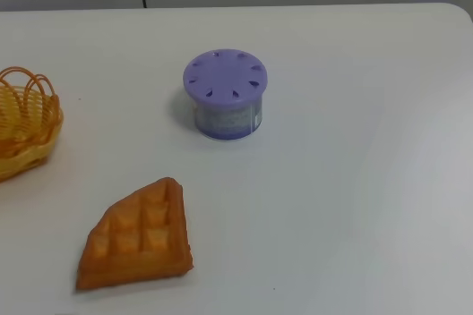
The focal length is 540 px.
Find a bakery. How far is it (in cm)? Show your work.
Location: (136, 237)
Endpoints: (87, 240), (186, 225)
Size in the image = √((186 − 87)² + (240 − 225)²) = 100 px
Actual size ≈ 7.4 cm
Depth = focal length × actual size ÷ size in the image = 540 × 7.4 ÷ 100 = 40.0 cm
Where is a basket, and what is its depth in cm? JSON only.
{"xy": [14, 124], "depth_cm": 50.1}
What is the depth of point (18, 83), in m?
0.562
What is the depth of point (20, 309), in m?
0.404
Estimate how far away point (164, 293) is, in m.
0.413
